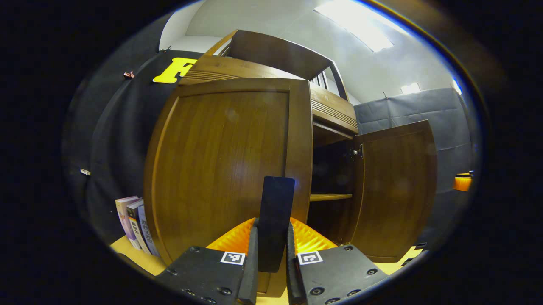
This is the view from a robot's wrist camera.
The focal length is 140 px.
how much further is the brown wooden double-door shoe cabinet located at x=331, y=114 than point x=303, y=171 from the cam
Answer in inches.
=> By about 8.0 inches.
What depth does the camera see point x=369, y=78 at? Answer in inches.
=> The depth is 57.9 inches.
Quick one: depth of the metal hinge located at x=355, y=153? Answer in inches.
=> Depth: 15.6 inches.
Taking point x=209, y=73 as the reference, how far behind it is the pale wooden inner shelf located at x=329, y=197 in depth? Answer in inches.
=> Approximately 3.6 inches.
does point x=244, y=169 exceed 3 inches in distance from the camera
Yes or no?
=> Yes
